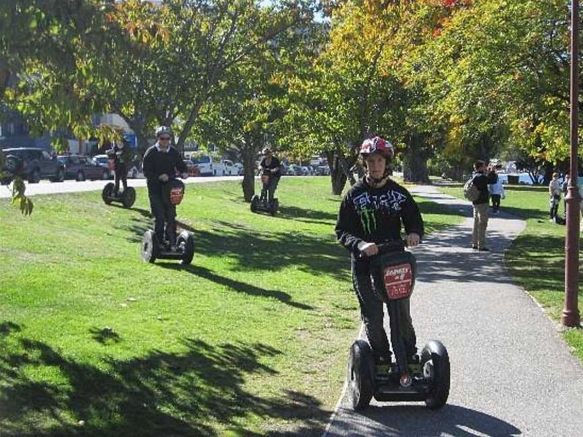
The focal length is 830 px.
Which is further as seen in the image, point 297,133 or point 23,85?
point 297,133

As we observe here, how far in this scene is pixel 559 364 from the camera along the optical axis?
7.28 metres

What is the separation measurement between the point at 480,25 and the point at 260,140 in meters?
19.7

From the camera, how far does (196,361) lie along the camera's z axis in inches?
281

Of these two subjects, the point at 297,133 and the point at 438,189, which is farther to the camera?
the point at 438,189

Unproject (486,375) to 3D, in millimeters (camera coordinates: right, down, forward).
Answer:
(1623, 1303, 6891)

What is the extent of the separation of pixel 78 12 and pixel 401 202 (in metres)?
2.60

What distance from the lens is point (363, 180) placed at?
20.3ft

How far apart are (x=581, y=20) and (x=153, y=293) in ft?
28.3

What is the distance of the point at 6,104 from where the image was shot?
5906 millimetres

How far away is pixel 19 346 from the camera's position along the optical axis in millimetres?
6891

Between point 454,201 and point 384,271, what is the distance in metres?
33.5

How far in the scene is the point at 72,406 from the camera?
5.66 meters

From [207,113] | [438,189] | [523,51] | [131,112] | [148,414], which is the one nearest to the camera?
[148,414]

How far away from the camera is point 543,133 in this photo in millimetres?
17062

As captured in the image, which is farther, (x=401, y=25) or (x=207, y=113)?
(x=207, y=113)

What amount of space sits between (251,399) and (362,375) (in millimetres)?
946

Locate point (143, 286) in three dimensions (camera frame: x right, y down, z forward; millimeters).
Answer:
(-1844, 853, 10328)

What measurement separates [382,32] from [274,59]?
329 cm

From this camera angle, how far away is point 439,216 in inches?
1115

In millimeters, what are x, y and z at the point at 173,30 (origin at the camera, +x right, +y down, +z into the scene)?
(-2753, -4368, 19281)

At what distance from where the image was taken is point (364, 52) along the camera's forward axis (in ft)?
74.3

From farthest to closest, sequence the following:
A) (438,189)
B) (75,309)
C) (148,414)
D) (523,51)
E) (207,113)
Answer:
(438,189) → (207,113) → (523,51) → (75,309) → (148,414)
